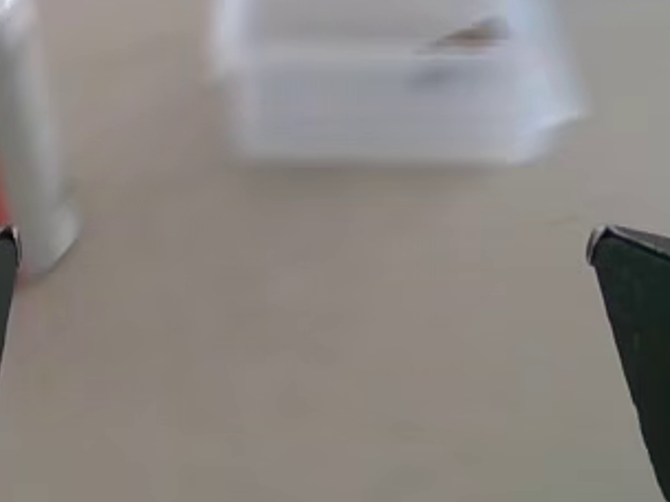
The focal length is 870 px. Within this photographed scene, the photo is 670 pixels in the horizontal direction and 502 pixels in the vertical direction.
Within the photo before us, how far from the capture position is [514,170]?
0.893 ft

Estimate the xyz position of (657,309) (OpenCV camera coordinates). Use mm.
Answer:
(33, 6, 95)

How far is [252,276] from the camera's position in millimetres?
240

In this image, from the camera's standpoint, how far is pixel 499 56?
257 millimetres

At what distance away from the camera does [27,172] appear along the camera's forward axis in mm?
220

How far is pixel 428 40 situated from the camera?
317mm

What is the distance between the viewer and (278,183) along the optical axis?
264mm

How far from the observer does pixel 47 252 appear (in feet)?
0.778

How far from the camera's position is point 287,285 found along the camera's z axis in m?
0.238

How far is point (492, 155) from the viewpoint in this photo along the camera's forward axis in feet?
0.904
